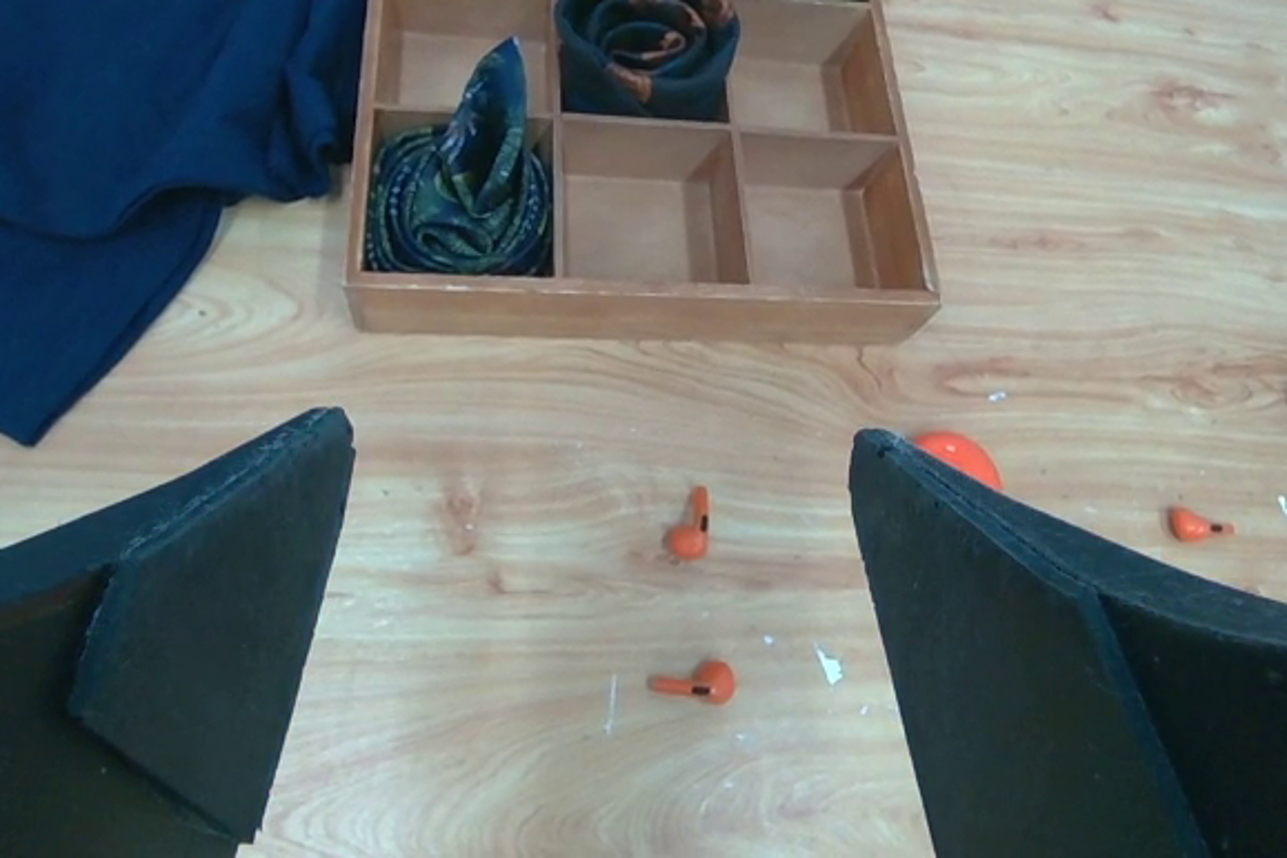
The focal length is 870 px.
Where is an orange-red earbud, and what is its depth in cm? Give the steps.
Pixel: (710, 681)
Edges: (650, 682), (734, 682)
Apparent size = 734 - 650 = 84 px
Real size ≈ 3.4 cm
Depth = focal length · real size / apparent size = 870 · 3.4 / 84 = 35.2 cm
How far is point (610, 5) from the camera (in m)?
0.409
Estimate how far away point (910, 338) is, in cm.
43.1
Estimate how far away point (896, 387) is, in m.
0.419
